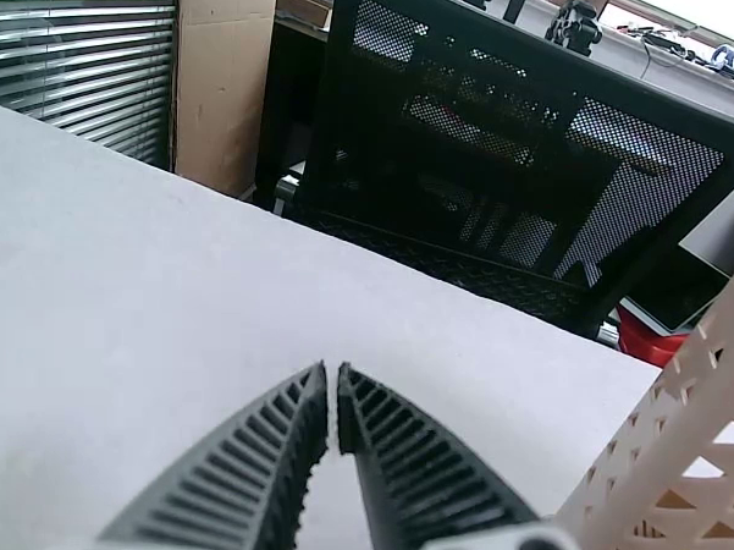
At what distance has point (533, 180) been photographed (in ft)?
1.889

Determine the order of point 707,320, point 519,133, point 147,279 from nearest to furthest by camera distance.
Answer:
point 707,320 → point 147,279 → point 519,133

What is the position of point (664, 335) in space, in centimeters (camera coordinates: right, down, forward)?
(66.5, 13.5, 124.6)

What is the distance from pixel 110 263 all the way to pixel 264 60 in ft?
3.303

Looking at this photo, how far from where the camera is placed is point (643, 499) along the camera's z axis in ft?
0.597

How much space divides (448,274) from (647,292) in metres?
0.896

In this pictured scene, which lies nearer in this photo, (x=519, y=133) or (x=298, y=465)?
(x=298, y=465)

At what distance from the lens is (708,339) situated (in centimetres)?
17.6

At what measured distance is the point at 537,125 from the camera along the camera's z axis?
528 millimetres

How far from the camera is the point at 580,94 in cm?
48.9

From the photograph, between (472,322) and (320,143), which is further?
(320,143)

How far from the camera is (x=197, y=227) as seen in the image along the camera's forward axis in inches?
14.41

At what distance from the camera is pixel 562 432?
1.077 ft

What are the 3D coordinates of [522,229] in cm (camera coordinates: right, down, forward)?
(17.6, -5.2, 62.9)

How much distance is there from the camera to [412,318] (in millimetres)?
369

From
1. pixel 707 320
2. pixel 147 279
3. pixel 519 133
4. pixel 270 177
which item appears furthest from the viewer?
pixel 270 177

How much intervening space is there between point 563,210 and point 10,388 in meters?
0.534

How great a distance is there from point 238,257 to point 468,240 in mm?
358

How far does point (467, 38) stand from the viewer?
0.487m

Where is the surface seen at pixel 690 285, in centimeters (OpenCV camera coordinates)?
(75.5, 2.4, 130.4)

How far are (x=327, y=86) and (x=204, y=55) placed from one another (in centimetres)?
44.8

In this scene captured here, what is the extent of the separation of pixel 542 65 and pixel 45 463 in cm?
45.8

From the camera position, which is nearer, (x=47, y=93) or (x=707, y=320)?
(x=707, y=320)
